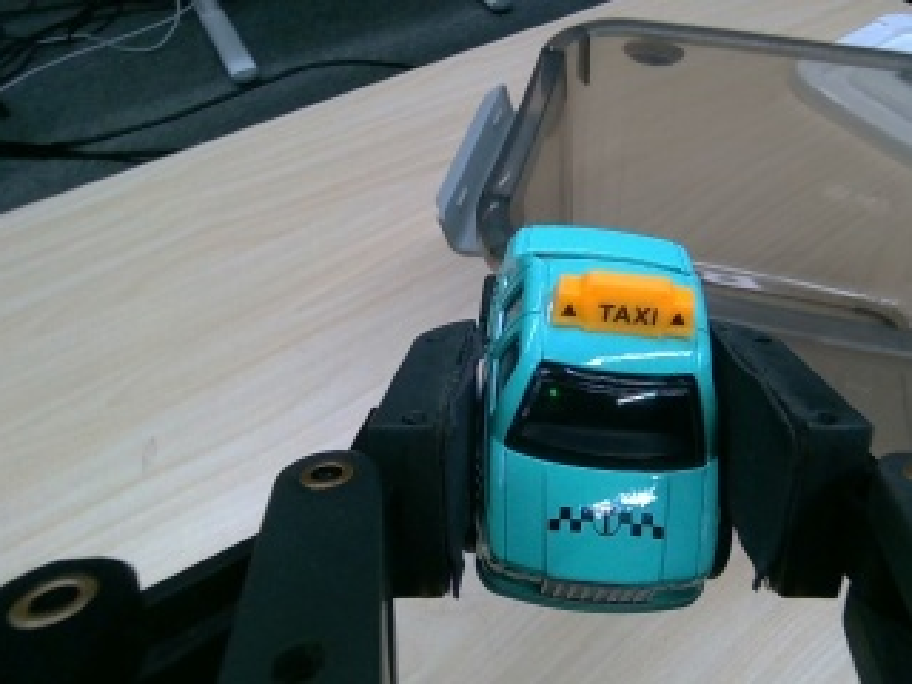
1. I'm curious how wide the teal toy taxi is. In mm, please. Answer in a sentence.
The teal toy taxi is approximately 34 mm in width.
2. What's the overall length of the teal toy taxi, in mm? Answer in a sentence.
The longest side of the teal toy taxi is approximately 65 mm.
